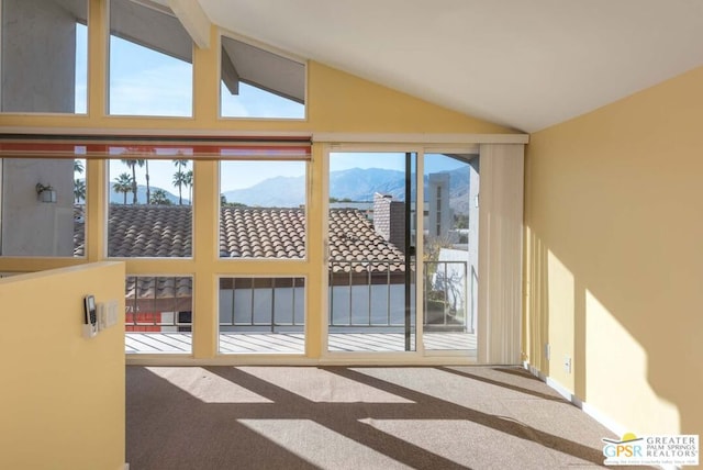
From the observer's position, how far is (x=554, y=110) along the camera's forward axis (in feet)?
10.2

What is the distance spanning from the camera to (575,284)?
3092 millimetres

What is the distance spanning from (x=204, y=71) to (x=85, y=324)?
2.76m

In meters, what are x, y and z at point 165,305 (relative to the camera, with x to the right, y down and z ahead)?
(-1.72, 0.66, 4.05)

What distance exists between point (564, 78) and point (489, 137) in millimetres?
1184

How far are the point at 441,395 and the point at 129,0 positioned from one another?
429cm

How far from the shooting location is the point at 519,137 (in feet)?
12.4

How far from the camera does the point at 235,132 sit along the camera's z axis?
12.4 feet

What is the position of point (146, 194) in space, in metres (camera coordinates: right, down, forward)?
(-1.84, -0.36, 3.94)

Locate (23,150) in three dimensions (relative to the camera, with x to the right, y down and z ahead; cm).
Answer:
(-278, -71, 372)

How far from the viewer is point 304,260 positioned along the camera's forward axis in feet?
12.9

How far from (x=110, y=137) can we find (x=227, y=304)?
177cm

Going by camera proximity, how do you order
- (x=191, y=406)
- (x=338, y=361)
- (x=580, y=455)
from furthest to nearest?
(x=338, y=361)
(x=191, y=406)
(x=580, y=455)

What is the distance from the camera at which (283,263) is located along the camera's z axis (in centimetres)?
393

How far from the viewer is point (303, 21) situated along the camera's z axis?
121 inches

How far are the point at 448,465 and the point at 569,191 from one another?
205 cm

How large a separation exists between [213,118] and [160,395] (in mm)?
2311

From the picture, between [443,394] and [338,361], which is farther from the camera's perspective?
[338,361]

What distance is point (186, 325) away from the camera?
402cm

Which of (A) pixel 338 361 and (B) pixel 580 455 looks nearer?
(B) pixel 580 455

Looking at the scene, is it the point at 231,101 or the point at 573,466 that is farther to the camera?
the point at 231,101

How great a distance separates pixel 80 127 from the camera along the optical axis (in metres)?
3.79

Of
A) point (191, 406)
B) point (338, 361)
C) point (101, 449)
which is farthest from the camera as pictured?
point (338, 361)
